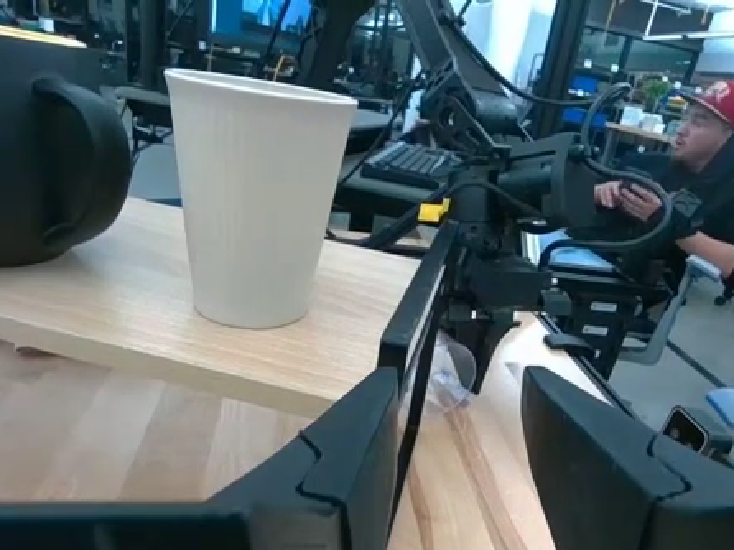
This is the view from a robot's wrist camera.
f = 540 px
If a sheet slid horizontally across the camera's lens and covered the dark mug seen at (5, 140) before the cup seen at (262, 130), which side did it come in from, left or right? left
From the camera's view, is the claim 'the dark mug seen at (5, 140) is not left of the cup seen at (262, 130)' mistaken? yes
